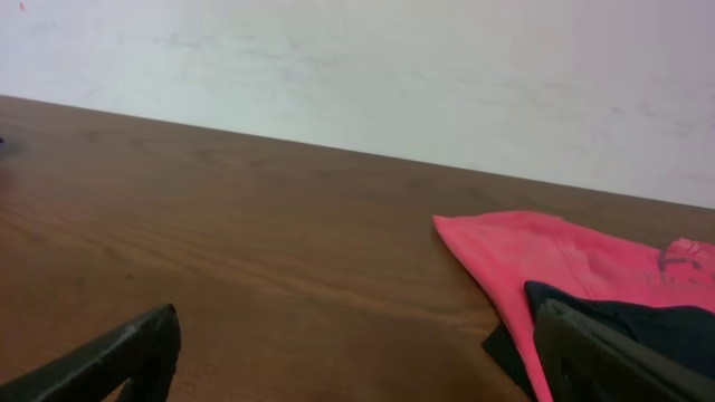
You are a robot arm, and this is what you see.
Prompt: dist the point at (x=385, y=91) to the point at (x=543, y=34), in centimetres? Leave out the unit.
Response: 22.6

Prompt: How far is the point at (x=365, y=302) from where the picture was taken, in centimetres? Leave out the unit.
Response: 32.8

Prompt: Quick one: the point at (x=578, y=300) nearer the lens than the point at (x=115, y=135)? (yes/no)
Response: yes

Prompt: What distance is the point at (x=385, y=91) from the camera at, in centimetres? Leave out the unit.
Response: 55.6

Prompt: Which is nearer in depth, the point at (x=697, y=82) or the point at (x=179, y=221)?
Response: point at (x=179, y=221)

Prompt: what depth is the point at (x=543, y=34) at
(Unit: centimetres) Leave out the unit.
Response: 48.4

